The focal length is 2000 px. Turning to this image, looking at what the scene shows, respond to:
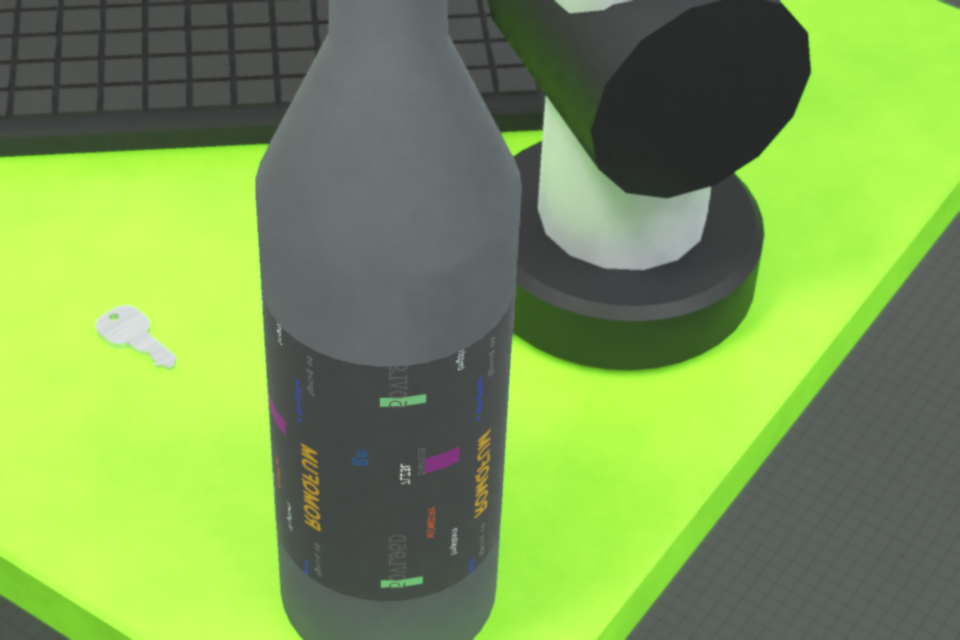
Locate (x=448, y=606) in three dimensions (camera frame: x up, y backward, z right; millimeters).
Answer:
(-94, -658, -10)

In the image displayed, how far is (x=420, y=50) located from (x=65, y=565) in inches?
10.75

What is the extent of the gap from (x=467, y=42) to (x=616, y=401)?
212 mm

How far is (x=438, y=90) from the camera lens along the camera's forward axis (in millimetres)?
529

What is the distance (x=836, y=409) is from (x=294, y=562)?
137.2cm

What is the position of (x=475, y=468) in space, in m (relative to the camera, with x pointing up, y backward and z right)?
(-0.046, -0.617, -0.001)

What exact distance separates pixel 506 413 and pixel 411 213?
0.361 ft

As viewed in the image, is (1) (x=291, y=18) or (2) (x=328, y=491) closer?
(2) (x=328, y=491)

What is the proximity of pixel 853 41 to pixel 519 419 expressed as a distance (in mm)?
290

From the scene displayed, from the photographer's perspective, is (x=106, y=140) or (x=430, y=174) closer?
(x=430, y=174)

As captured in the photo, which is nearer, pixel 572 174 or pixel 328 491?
pixel 328 491

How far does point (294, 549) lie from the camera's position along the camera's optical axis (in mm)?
649

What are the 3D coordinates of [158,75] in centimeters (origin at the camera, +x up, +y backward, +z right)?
(10.7, -87.0, -14.0)

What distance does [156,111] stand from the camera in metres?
0.86

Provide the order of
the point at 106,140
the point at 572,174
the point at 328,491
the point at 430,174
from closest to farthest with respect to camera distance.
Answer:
the point at 430,174 < the point at 328,491 < the point at 572,174 < the point at 106,140

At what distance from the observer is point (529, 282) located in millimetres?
762

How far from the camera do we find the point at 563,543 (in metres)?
0.71

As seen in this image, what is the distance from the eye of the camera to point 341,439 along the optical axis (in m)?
0.59

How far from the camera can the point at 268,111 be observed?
2.822ft

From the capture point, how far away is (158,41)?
2.911ft

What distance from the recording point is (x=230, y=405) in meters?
0.76

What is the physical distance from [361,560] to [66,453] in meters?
0.16

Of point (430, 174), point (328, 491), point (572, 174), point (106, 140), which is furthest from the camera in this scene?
point (106, 140)
